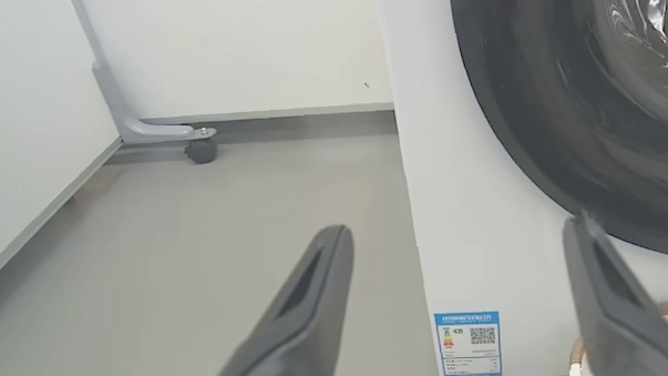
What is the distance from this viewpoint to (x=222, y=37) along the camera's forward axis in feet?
3.400

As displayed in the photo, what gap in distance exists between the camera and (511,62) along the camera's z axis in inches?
14.29

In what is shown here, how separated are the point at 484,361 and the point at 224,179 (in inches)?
26.69

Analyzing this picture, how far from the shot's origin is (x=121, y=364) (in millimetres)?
764

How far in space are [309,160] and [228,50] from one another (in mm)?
250

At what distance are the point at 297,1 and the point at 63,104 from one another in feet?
1.403

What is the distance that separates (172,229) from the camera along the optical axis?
99.8cm

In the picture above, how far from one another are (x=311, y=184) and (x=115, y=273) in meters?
0.340

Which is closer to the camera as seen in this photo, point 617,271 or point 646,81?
point 617,271

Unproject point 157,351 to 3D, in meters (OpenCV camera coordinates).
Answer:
(-0.221, 0.211, 0.769)

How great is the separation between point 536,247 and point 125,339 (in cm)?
58.0

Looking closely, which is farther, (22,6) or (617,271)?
(22,6)

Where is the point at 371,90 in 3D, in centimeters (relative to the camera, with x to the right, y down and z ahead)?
(7.6, -18.8, 104.8)

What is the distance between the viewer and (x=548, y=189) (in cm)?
40.3

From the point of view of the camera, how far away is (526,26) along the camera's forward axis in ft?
1.152

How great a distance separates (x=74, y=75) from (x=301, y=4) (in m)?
0.411

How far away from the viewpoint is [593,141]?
1.252 feet

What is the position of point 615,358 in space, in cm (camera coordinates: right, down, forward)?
(4.3, 2.7, 7.8)

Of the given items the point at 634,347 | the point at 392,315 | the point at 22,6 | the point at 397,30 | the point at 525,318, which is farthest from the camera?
the point at 22,6

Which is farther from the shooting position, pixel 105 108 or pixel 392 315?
pixel 105 108

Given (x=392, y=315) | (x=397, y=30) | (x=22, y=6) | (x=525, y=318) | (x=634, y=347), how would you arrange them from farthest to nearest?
(x=22, y=6) > (x=392, y=315) > (x=525, y=318) > (x=397, y=30) > (x=634, y=347)

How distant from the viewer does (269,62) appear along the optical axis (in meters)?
1.049

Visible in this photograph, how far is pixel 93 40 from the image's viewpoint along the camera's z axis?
1.079m
